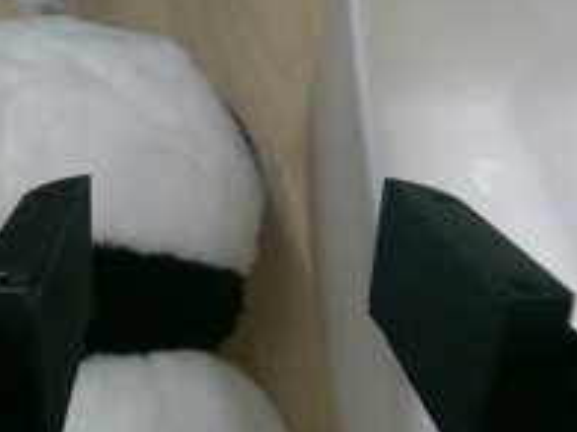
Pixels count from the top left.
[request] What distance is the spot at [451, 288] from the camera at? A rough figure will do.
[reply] That's 3 inches.
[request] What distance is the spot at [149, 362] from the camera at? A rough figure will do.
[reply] That's 7 inches.
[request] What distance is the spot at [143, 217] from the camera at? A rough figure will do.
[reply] That's 7 inches.
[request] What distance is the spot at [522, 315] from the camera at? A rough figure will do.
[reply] That's 3 inches.
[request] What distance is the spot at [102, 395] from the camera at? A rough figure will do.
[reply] That's 6 inches.
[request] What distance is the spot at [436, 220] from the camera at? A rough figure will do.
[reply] That's 4 inches.
